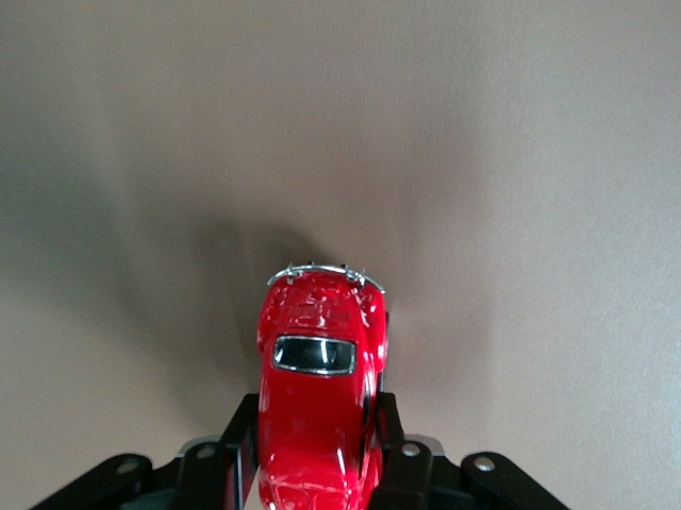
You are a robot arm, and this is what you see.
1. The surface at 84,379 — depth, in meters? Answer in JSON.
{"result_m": 0.182}
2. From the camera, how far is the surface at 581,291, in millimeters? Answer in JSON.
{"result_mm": 137}
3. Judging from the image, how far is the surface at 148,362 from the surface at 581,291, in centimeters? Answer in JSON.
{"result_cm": 17.0}
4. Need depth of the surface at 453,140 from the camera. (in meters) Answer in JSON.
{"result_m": 0.130}
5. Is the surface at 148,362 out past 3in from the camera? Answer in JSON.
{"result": true}
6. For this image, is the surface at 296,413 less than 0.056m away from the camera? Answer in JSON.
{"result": false}
